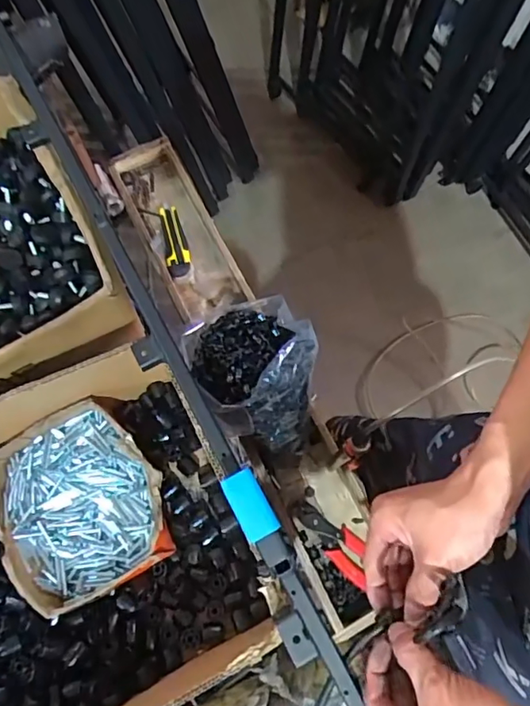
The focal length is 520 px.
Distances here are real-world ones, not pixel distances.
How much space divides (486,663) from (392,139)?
4.973 feet

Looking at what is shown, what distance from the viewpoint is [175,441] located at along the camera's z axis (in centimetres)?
61.0

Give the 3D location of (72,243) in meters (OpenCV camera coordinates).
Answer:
(-0.230, -0.130, 0.625)

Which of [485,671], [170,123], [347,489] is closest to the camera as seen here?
[485,671]

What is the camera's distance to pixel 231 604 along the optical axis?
1.873ft

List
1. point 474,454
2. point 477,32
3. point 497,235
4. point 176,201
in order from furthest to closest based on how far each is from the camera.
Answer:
point 497,235 → point 477,32 → point 176,201 → point 474,454

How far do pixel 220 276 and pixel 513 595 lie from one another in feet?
2.16

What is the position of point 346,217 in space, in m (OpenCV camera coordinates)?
(0.264, -0.439, 1.697)

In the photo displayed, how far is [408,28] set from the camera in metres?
1.94

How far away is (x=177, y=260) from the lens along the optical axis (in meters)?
0.91

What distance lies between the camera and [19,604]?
0.54 m

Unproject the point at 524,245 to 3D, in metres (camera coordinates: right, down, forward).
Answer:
(0.819, -0.340, 1.653)

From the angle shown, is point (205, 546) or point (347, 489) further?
point (347, 489)

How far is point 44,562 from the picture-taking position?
1.875 feet

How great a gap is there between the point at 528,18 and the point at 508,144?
36.2 centimetres

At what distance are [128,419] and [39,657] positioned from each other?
259 mm

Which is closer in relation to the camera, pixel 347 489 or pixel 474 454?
pixel 474 454

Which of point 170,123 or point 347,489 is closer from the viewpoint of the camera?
point 347,489

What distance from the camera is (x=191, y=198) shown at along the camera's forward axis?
97.6 cm

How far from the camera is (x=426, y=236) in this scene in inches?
66.11

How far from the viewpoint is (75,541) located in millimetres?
578

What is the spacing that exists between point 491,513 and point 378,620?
125 mm

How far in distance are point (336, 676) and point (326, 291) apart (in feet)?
4.44
